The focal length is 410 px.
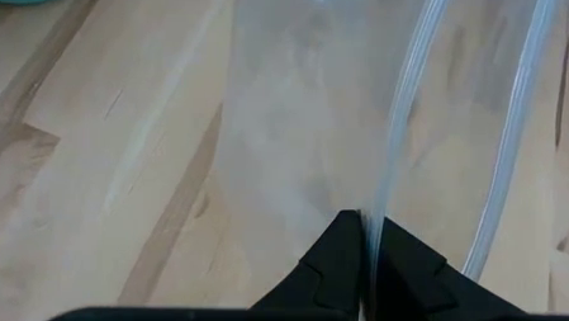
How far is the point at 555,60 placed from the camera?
389 mm

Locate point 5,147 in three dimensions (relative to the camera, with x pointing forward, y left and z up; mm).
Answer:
(246, 161, 7)

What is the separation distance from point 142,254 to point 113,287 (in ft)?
0.074

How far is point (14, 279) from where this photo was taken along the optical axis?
8.78 inches

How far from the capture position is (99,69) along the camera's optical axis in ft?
0.905

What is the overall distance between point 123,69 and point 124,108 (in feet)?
0.097

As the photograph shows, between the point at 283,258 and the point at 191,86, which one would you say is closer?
the point at 283,258

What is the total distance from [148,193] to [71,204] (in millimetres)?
42

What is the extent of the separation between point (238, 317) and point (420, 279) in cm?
4.0

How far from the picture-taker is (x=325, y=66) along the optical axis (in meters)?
0.309

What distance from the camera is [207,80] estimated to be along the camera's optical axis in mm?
291

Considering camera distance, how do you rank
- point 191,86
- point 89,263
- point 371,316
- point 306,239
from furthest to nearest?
point 191,86
point 306,239
point 89,263
point 371,316

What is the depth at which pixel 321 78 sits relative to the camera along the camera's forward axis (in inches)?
12.00

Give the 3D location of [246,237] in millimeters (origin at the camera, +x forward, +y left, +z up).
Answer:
(258, 23, -48)

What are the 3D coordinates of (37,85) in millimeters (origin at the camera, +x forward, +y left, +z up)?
(262, 153, 47)

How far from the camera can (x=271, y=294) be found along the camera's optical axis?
0.210 feet

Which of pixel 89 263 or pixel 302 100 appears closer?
pixel 89 263

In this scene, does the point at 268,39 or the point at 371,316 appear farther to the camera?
the point at 268,39

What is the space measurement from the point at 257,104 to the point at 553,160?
0.260 m

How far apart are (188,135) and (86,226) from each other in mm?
81

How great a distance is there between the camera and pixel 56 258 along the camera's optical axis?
0.758 feet

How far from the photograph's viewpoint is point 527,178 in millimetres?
327

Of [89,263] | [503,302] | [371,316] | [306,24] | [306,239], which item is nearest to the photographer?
[503,302]
